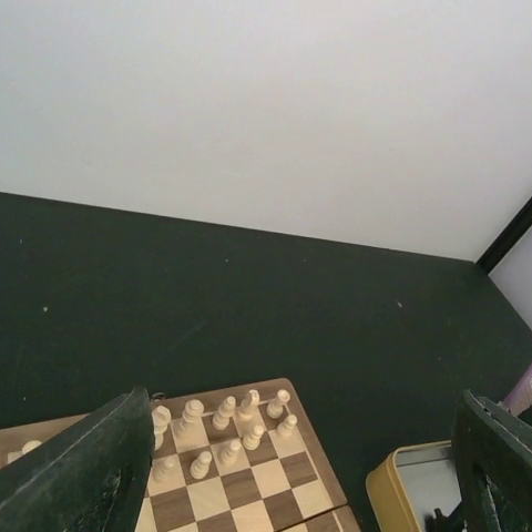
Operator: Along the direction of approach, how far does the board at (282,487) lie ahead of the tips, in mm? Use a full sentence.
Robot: Depth-wise, along the approach, the board at (282,487) lies in front of the fingers by 201 mm.
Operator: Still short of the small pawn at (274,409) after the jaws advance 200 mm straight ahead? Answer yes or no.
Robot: Yes.
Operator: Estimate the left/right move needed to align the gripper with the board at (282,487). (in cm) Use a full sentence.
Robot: In the left-right direction, the board at (282,487) is displaced from the claw by 2 cm to the left.
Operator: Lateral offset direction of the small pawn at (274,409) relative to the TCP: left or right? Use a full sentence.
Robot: Aligning the TCP with the small pawn at (274,409) requires a shift to the left.
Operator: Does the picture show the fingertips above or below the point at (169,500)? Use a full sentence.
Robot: In the picture, the fingertips are above the point at (169,500).
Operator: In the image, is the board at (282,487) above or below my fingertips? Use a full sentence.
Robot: The board at (282,487) appears below the fingertips in the image.
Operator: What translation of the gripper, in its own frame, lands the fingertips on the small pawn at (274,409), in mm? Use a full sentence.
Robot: Measured from the fingertips in the tool frame, the small pawn at (274,409) lies 32 mm to the left, 252 mm down and 268 mm forward.
